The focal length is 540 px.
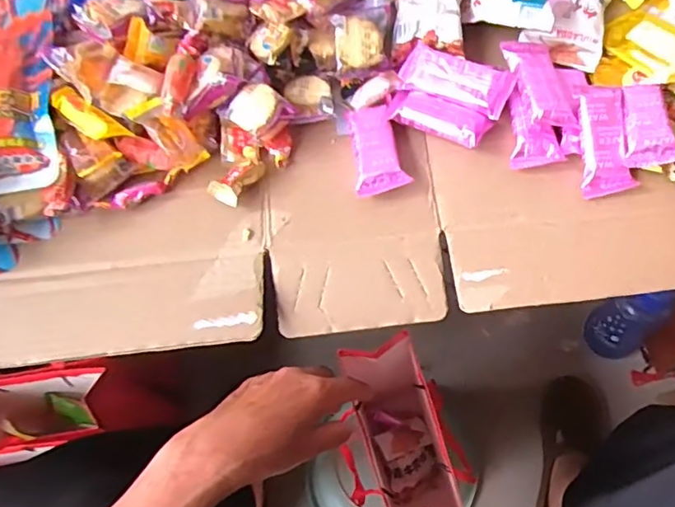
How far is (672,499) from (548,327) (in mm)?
522

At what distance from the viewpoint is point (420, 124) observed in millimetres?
463

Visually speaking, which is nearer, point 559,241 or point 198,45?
point 559,241

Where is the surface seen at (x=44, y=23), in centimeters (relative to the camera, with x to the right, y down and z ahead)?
(-25.0, -19.8, 53.9)

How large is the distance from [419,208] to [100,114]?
10.34 inches

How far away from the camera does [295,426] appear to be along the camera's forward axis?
37.9 cm

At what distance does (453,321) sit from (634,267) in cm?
48.6

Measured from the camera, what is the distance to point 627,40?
1.603 ft

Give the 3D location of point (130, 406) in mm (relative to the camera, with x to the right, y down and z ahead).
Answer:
(-256, 198, 720)

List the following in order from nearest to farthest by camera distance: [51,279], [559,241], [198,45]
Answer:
[559,241] → [51,279] → [198,45]

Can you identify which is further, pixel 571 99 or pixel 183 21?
pixel 183 21

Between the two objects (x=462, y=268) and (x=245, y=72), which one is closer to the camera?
(x=462, y=268)

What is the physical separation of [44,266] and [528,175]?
401mm

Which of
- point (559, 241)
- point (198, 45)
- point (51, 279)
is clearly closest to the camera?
point (559, 241)

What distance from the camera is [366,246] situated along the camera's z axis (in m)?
0.45

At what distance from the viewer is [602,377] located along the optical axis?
82.3 cm

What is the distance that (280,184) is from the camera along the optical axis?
0.47 meters

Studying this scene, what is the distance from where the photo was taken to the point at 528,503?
0.74 metres

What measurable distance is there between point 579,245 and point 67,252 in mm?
415

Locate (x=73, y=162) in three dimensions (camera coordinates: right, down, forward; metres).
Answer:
(-0.198, -0.067, 0.462)

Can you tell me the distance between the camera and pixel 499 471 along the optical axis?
2.531ft

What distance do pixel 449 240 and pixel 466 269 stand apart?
0.095 feet

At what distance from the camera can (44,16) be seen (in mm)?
544
